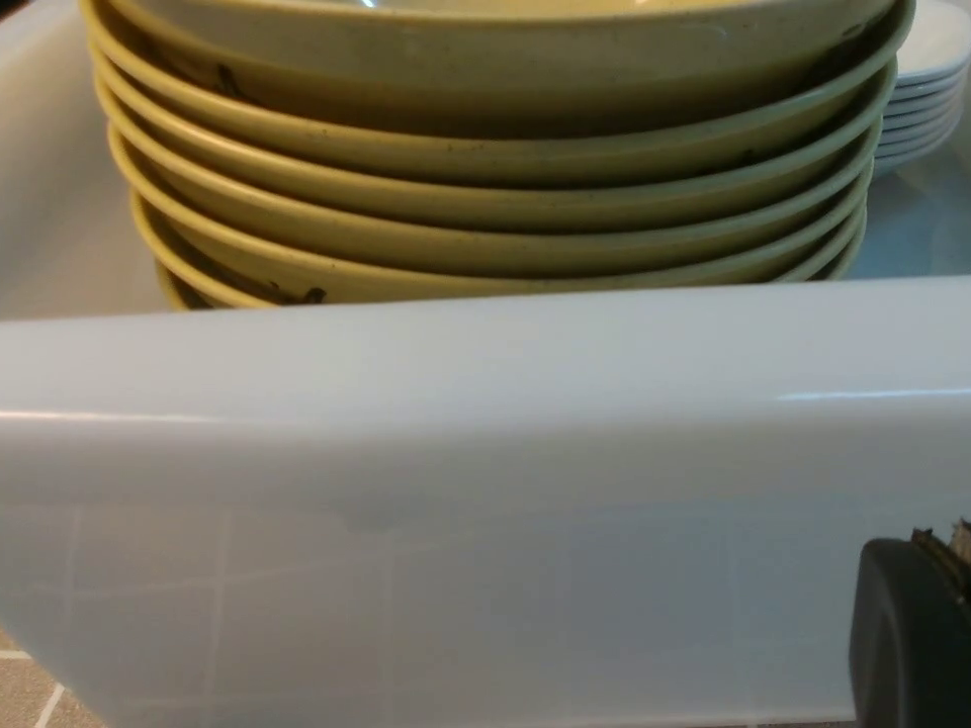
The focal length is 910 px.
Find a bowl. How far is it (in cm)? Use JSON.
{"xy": [513, 69], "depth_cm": 16.2}
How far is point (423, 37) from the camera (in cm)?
15.7
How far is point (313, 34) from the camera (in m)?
0.16
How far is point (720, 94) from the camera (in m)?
0.18
